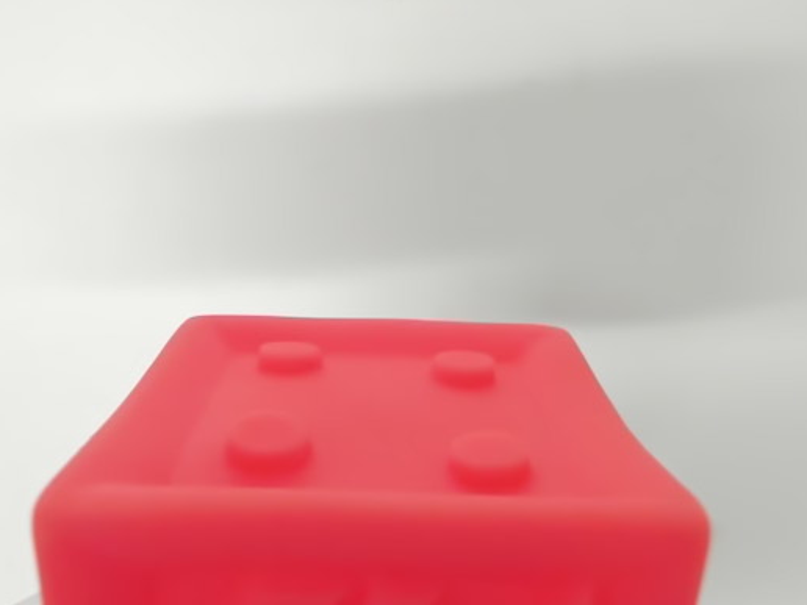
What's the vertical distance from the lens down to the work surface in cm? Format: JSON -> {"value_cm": 22.8}
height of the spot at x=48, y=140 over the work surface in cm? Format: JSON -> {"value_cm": 0.0}
